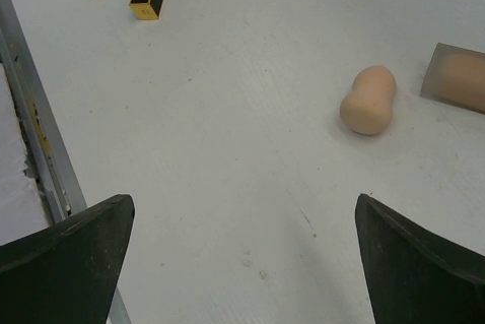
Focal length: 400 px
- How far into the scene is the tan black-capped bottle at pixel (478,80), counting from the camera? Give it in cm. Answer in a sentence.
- The tan black-capped bottle at pixel (478,80) is at a depth of 28.0 cm.
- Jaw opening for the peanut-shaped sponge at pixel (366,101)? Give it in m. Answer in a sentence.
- The span of the peanut-shaped sponge at pixel (366,101) from edge to edge is 0.035 m.
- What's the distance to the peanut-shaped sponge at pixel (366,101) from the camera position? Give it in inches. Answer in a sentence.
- From where the picture was taken, the peanut-shaped sponge at pixel (366,101) is about 11.3 in away.
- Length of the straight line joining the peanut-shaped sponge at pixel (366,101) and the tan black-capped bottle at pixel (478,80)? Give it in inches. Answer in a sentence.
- The distance separating the peanut-shaped sponge at pixel (366,101) and the tan black-capped bottle at pixel (478,80) is roughly 3.1 in.
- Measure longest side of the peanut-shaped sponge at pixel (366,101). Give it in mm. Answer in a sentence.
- The length of the peanut-shaped sponge at pixel (366,101) is about 53 mm.
